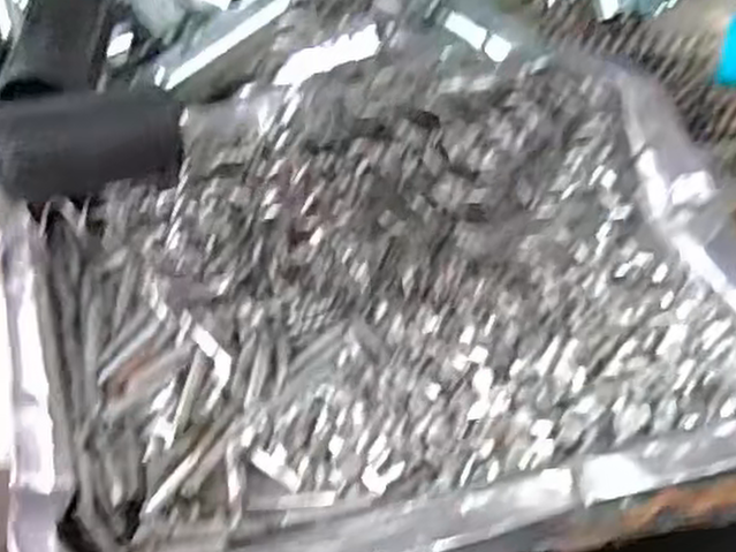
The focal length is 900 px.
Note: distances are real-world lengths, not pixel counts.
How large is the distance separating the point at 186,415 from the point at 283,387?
0.034 metres

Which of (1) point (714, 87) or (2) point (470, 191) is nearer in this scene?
(2) point (470, 191)

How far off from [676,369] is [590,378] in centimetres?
2.9

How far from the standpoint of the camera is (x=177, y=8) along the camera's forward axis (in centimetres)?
37.9

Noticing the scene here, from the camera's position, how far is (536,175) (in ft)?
1.171

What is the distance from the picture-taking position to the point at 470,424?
301 millimetres

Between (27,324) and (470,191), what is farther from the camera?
(470,191)

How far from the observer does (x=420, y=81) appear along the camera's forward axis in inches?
13.89

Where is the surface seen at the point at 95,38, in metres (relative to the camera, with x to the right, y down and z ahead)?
(-0.105, -0.091, 0.344)

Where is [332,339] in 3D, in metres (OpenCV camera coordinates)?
(-0.013, 0.022, 0.321)

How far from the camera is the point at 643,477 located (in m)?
0.269

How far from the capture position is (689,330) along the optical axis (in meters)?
0.316

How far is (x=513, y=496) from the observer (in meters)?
0.269

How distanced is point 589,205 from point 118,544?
212 mm

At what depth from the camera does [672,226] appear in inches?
13.30

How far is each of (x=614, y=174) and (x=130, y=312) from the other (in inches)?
7.59

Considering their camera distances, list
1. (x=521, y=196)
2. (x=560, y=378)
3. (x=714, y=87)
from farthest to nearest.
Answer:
(x=714, y=87), (x=521, y=196), (x=560, y=378)

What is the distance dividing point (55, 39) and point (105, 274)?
0.297ft

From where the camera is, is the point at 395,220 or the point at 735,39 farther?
the point at 735,39

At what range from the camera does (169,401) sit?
0.299 m

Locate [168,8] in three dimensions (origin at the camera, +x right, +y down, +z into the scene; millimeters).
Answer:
(-84, -113, 378)

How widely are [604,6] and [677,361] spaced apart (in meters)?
0.185

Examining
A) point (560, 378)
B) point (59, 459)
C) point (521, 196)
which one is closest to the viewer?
point (59, 459)
